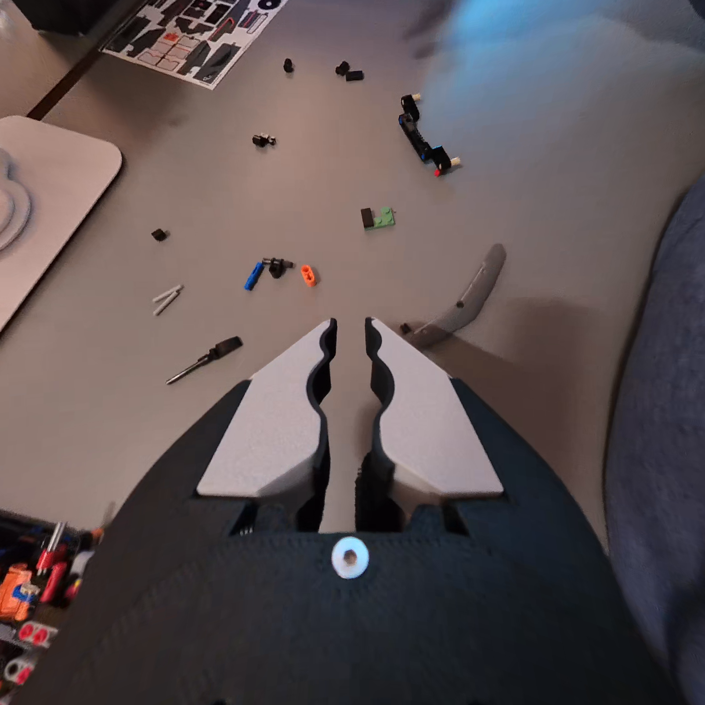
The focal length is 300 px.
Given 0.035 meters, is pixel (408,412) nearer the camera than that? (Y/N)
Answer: N
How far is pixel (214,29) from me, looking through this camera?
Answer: 0.317 meters
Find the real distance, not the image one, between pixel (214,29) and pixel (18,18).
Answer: 0.254 meters
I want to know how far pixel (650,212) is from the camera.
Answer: 0.220 meters
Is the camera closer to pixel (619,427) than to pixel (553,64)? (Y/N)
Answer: Y
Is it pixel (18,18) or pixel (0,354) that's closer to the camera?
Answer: pixel (0,354)
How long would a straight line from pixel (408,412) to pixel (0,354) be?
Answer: 0.325 meters
